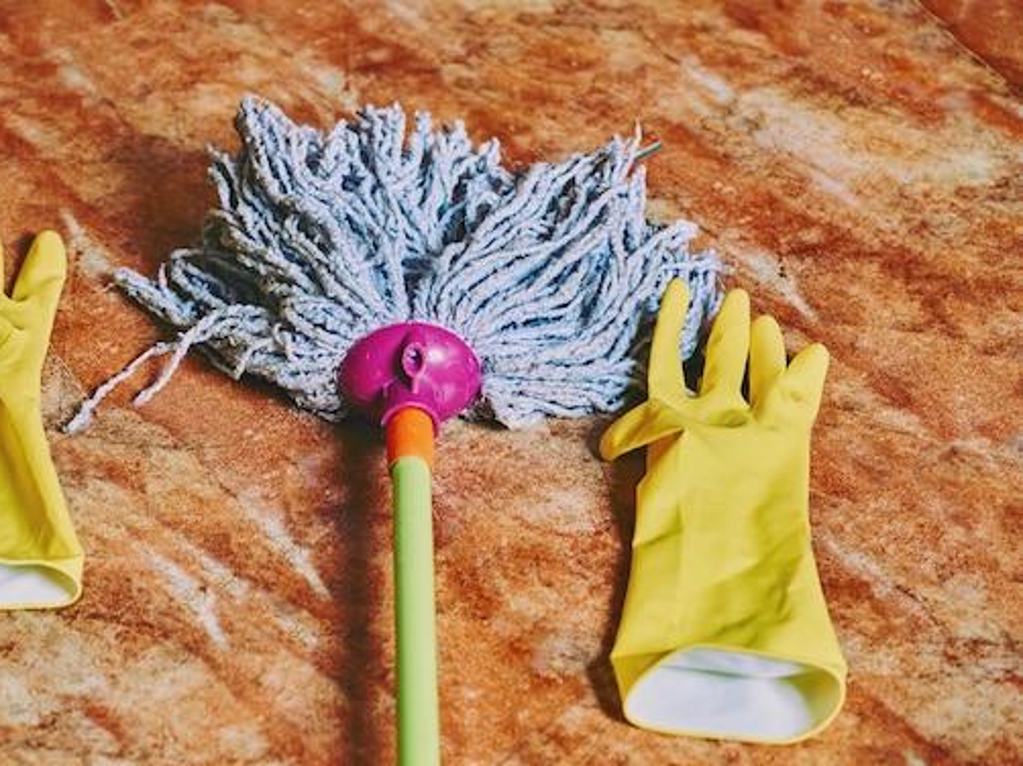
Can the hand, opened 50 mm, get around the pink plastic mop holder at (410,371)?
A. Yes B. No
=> B.
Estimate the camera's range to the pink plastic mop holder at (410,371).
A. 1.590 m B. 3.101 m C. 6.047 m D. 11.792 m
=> A.
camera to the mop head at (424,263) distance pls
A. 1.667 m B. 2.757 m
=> A.
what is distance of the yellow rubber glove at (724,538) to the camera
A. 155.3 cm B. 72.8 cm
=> A.
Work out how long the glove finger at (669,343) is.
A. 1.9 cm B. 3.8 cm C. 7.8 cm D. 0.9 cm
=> C.
